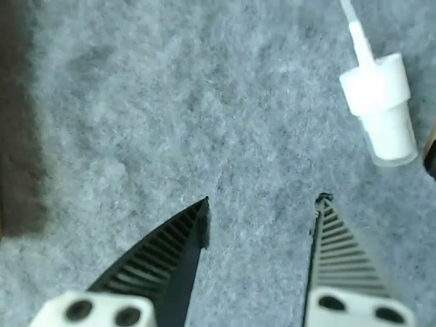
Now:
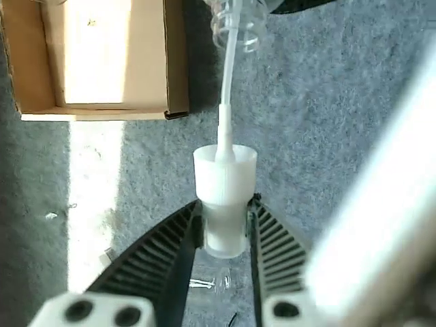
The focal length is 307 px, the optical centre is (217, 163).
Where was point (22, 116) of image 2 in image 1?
out of view
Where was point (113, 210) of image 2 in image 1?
out of view
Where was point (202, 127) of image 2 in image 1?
[23, 258]
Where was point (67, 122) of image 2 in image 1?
out of view
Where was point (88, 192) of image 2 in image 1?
out of view
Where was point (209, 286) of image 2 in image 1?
out of view
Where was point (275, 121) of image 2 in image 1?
hidden
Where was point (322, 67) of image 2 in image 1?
hidden
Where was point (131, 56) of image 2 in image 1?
out of view
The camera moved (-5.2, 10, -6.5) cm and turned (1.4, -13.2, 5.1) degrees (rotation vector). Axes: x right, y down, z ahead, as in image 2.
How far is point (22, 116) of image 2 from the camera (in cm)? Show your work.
Same point in image 1: out of view, so can't triangulate
Depth by eye ≈ 27.7 cm
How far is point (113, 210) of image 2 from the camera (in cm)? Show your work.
Same point in image 1: out of view, so can't triangulate
Depth by eye ≈ 32.1 cm
